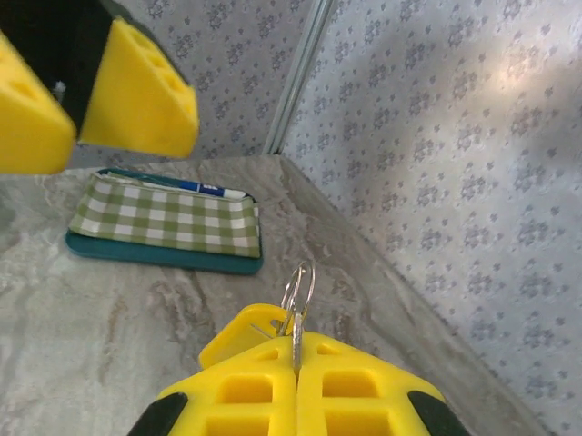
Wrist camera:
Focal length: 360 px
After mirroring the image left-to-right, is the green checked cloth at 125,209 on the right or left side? right
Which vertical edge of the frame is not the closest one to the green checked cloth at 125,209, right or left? right
